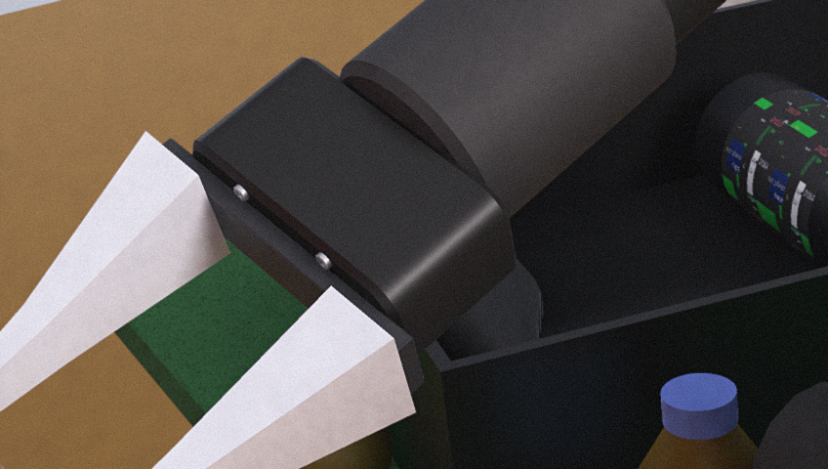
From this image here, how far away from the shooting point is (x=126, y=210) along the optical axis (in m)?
0.455

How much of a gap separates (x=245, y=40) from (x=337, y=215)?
13.707 ft

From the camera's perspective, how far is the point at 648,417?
78.0 cm

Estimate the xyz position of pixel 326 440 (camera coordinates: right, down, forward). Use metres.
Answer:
(-0.022, 0.053, 0.431)

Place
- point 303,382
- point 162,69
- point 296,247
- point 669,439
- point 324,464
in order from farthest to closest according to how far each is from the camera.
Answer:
1. point 162,69
2. point 324,464
3. point 669,439
4. point 296,247
5. point 303,382

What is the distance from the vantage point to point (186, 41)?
15.174 ft

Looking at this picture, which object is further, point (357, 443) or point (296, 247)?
point (357, 443)

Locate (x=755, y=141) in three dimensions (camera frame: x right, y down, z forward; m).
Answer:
(0.214, -0.058, 1.057)

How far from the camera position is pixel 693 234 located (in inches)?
43.80

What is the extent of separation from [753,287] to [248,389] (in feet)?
1.337

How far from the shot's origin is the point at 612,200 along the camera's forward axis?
1179 mm

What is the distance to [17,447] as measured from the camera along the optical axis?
8.798 feet

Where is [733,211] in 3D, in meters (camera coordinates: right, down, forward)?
(0.215, -0.015, 1.137)

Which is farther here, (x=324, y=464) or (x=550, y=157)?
(x=324, y=464)

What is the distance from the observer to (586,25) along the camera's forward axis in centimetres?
45.8

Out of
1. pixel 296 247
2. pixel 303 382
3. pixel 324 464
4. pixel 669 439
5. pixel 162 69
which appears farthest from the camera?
pixel 162 69

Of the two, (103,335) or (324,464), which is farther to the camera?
(324,464)

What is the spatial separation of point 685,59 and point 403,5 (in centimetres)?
356.1

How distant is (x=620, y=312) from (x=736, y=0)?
3.114m

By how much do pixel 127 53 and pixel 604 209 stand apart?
11.738 ft

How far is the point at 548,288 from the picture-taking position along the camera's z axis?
1066mm

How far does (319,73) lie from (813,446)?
0.867 feet

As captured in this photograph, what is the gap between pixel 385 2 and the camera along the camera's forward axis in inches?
186.18
